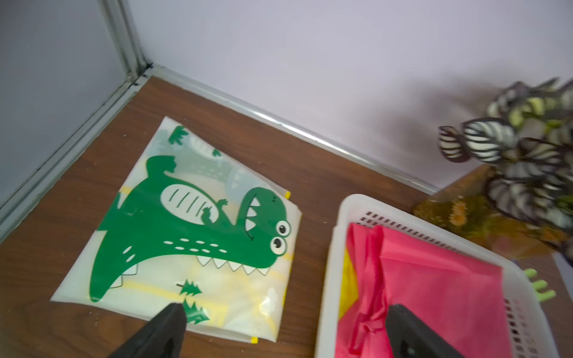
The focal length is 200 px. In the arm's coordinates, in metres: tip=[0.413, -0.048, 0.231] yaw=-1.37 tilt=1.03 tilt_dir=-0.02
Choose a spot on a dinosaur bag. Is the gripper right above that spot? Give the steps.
Dinosaur bag: pixel (186, 232)
Spot straight below the gripper: (236, 314)
Offset right in the image ≈ -0.073 m
Offset up in the image ≈ 0.079 m
Image right, in the arm's axes = (cos(yaw), sin(yaw)) = (cos(-1.37), sin(-1.37)) = (0.199, -0.980)
Image up, in the arm's axes = (-sin(yaw), cos(yaw)) = (0.980, 0.199)
Move = offset right × image right + offset up × image up = -0.073 × (0.199, -0.980) + 0.079 × (0.980, 0.199) = (0.063, 0.087) m
New position = tip + move = (0.413, -0.048) + (0.063, 0.087) = (0.476, 0.039) m
Length of the move = √(0.063² + 0.087²) = 0.107 m
Lined up (within 0.02 m)? 0.107 ≥ 0.02, so no
